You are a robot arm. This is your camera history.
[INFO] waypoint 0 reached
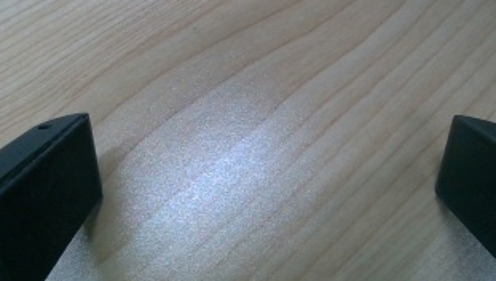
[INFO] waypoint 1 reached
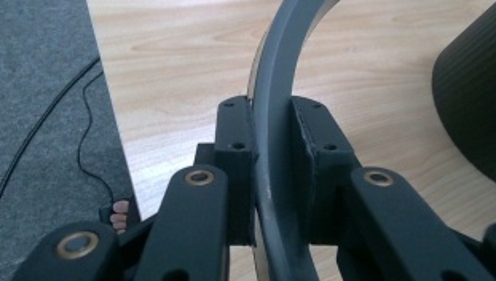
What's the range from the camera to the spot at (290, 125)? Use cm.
10.0

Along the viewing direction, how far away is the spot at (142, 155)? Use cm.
27.1

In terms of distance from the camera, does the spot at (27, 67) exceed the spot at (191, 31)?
yes

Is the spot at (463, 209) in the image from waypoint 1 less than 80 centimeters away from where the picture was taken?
yes

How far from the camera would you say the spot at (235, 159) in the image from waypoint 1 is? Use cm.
8.2

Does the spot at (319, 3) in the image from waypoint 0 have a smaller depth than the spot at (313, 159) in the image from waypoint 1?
no

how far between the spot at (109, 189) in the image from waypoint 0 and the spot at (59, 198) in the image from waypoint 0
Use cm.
2.7

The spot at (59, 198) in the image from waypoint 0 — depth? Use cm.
6.8

